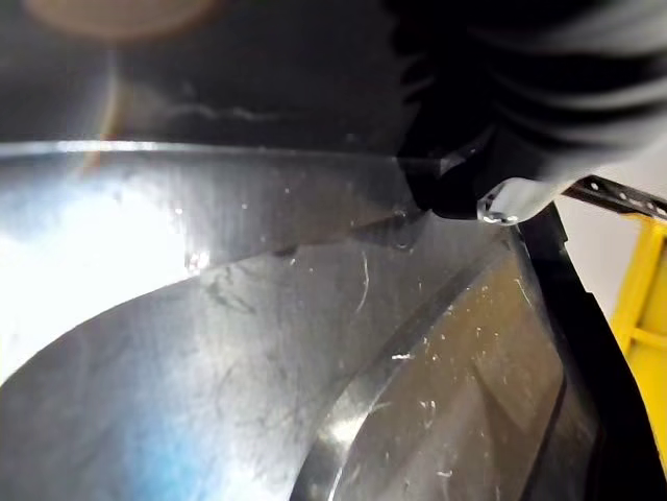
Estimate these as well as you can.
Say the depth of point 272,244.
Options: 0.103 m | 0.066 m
0.066 m

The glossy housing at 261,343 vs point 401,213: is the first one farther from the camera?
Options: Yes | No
No

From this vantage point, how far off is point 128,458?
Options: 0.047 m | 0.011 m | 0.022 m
0.047 m

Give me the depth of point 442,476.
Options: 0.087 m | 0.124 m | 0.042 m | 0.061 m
0.087 m

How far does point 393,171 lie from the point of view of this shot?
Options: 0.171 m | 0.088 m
0.088 m

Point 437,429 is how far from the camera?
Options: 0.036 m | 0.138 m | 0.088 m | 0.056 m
0.088 m

